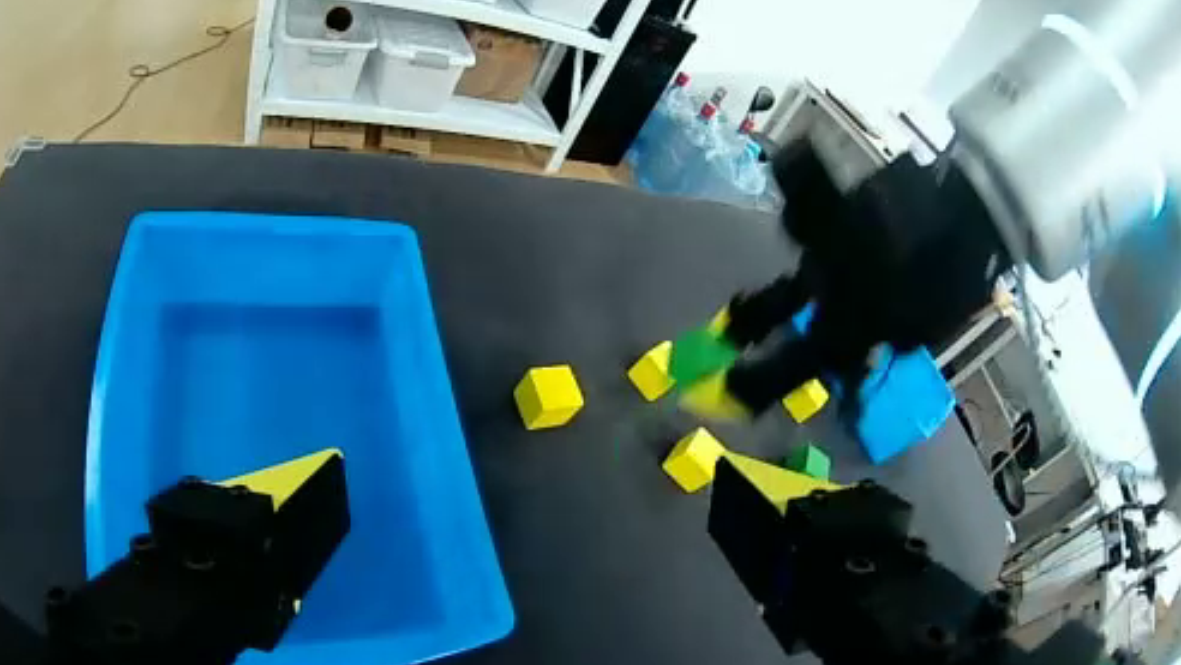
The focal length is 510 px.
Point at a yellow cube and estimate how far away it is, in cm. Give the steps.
Pixel: (548, 397)
Edges: (520, 407), (575, 384)
Size in the image = sqrt((575 - 520)^2 + (407 - 384)^2) = 60 px
Real size: about 3.8 cm
Depth = focal length * real size / size in the image = 510 * 3.8 / 60 = 32.3 cm
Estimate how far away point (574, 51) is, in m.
1.788
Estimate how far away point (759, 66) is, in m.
2.470
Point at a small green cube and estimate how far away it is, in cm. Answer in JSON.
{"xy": [805, 457], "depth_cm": 36.0}
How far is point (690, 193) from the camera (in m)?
1.904
